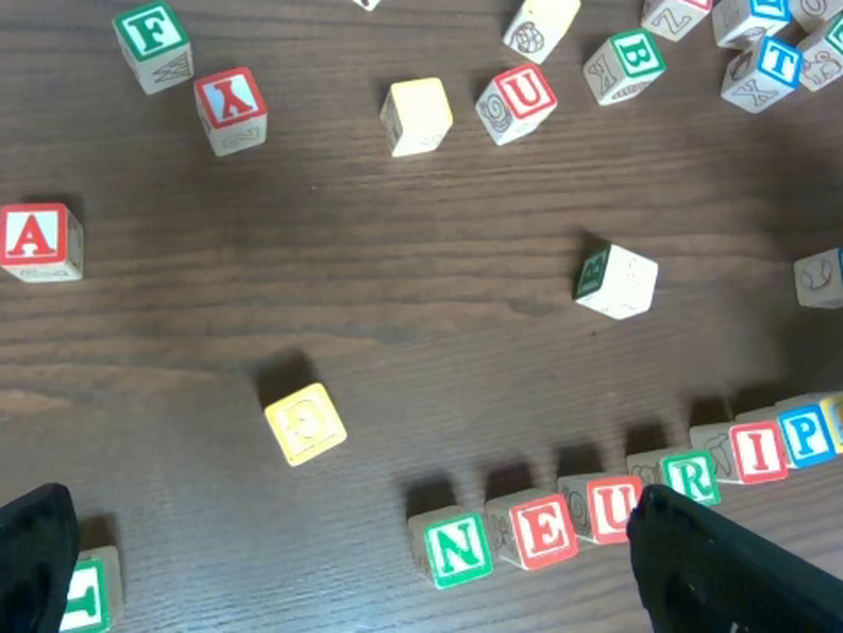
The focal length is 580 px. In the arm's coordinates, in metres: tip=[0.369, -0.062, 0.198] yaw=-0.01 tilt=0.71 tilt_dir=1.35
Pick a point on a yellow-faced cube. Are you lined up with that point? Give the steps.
Yellow-faced cube: pixel (306, 427)
Spot straight below the gripper: (273, 475)
Offset right in the picture: about 0.014 m
Offset up in the picture: about 0.023 m
Picture right, in the arm's axes = (cos(yaw), sin(yaw)) = (cos(-0.01), sin(-0.01)) = (1.000, -0.010)
Picture up, in the arm's axes = (-sin(yaw), cos(yaw)) = (0.010, 1.000)
Move = offset right * picture right + offset up * picture up = 0.014 * (1.000, -0.010) + 0.023 * (0.010, 1.000) = (0.014, 0.023) m
Goal = tip + move = (0.369, -0.062) + (0.014, 0.023) = (0.383, -0.039) m
Distance to move = sqrt(0.014^2 + 0.023^2) = 0.027 m
Lined up (within 0.02 m)? 0.027 >= 0.02, so no
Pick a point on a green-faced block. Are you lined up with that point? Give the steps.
Green-faced block: pixel (460, 559)
Spot straight below the gripper: (273, 475)
Offset right in the picture: about 0.087 m
Offset up in the picture: about -0.037 m
Picture right, in the arm's axes = (cos(yaw), sin(yaw)) = (cos(-0.01), sin(-0.01)) = (1.000, -0.010)
Picture up, in the arm's axes = (-sin(yaw), cos(yaw)) = (0.010, 1.000)
Move = offset right * picture right + offset up * picture up = 0.087 * (1.000, -0.010) + (-0.037) * (0.010, 1.000) = (0.087, -0.038) m
Goal = tip + move = (0.369, -0.062) + (0.087, -0.038) = (0.456, -0.100) m
Distance to move = sqrt(0.087^2 + (-0.038)^2) = 0.095 m
Lined up (within 0.02 m)? 0.095 >= 0.02, so no
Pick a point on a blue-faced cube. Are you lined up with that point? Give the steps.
Blue-faced cube: pixel (762, 73)
Spot straight below the gripper: (273, 475)
Offset right in the picture: about 0.298 m
Offset up in the picture: about 0.247 m
Picture right, in the arm's axes = (cos(yaw), sin(yaw)) = (cos(-0.01), sin(-0.01)) = (1.000, -0.010)
Picture up, in the arm's axes = (-sin(yaw), cos(yaw)) = (0.010, 1.000)
Move = offset right * picture right + offset up * picture up = 0.298 * (1.000, -0.010) + 0.247 * (0.010, 1.000) = (0.300, 0.244) m
Goal = tip + move = (0.369, -0.062) + (0.300, 0.244) = (0.669, 0.182) m
Distance to move = sqrt(0.300^2 + 0.244^2) = 0.387 m
Lined up (within 0.02 m)? 0.387 >= 0.02, so no
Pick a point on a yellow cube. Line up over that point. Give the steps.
Yellow cube: pixel (417, 119)
Spot straight below the gripper: (273, 475)
Offset right in the picture: about 0.069 m
Offset up in the picture: about 0.188 m
Picture right, in the arm's axes = (cos(yaw), sin(yaw)) = (cos(-0.01), sin(-0.01)) = (1.000, -0.010)
Picture up, in the arm's axes = (-sin(yaw), cos(yaw)) = (0.010, 1.000)
Move = offset right * picture right + offset up * picture up = 0.069 * (1.000, -0.010) + 0.188 * (0.010, 1.000) = (0.071, 0.187) m
Goal = tip + move = (0.369, -0.062) + (0.071, 0.187) = (0.440, 0.125) m
Distance to move = sqrt(0.071^2 + 0.187^2) = 0.200 m
Lined up before moving (within 0.02 m)? 0.200 >= 0.02, so no
